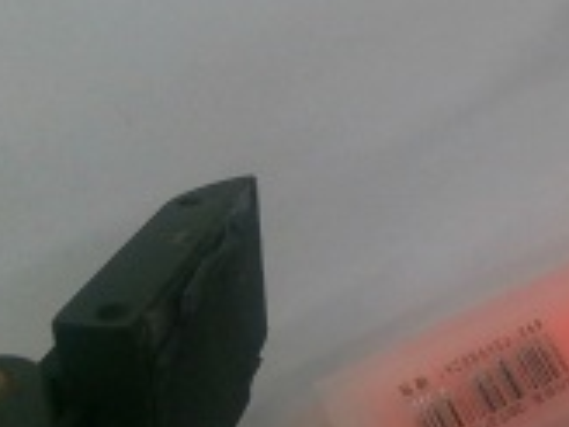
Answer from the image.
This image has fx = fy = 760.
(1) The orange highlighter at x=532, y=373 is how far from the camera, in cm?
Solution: 10.1 cm
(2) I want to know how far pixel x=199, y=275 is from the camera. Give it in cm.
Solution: 7.8 cm
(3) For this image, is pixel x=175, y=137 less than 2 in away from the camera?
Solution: no
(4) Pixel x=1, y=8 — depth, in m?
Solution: 0.166 m
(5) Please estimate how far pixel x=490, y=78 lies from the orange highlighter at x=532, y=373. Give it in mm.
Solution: 66 mm
